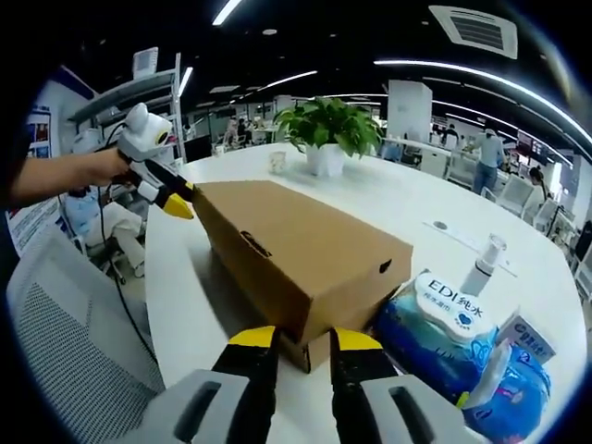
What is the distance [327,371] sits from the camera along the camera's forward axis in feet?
0.546

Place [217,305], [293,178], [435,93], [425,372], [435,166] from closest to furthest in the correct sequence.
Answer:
[425,372], [217,305], [293,178], [435,166], [435,93]

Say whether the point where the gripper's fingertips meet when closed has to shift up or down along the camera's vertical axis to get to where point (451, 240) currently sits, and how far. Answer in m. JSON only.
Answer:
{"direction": "up", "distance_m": 0.048}

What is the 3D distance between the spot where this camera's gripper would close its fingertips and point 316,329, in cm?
2.4

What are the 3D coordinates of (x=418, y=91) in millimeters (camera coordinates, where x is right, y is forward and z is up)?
(2944, 3348, 3799)

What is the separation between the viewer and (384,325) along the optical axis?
182 millimetres

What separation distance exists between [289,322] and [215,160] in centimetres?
134.9

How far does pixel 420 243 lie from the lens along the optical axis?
0.346 meters

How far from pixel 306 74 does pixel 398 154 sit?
10.804 feet

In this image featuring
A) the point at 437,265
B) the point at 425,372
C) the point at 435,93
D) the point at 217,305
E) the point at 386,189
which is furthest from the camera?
the point at 435,93

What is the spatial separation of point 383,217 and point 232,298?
0.366 meters

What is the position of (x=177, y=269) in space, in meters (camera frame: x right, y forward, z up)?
(-0.228, 0.292, -0.057)

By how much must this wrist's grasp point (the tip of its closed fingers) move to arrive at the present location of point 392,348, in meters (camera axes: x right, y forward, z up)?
(0.084, 0.046, -0.066)

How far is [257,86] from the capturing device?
15.128 ft

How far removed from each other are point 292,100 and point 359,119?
6241 millimetres

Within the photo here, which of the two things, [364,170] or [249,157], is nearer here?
[364,170]

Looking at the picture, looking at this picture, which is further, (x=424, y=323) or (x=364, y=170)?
(x=364, y=170)

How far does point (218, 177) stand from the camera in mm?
768

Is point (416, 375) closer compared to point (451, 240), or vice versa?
point (416, 375)

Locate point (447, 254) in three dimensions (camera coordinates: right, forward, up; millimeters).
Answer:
(283, 314, -34)

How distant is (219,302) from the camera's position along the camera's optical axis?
0.790 ft

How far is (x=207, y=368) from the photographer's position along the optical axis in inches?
6.31

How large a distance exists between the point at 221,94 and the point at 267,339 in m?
6.885

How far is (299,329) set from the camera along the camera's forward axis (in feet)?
0.325

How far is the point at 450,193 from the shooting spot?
620mm

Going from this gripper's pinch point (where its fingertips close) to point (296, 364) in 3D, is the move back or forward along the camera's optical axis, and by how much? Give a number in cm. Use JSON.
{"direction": "forward", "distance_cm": 4.6}

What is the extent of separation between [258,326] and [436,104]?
7063 millimetres
